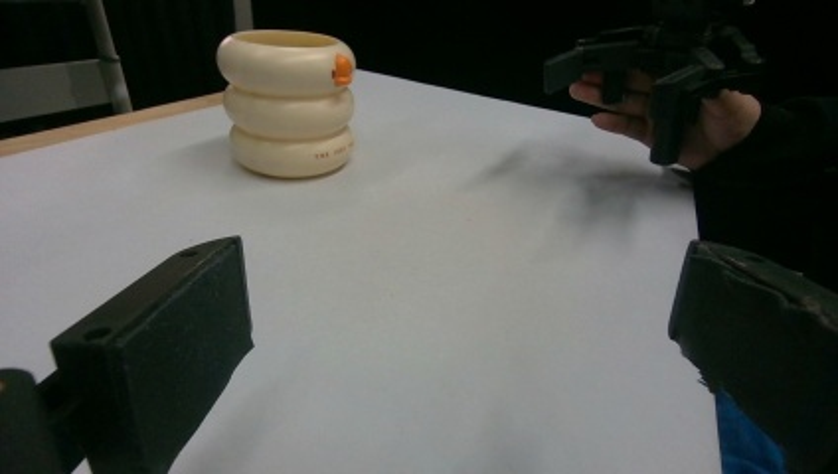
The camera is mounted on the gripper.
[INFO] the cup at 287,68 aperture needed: 9.8 centimetres
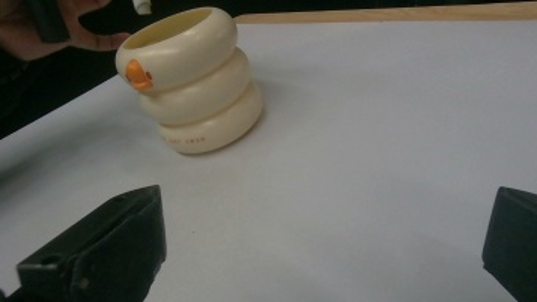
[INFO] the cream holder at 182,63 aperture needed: 9.6 centimetres
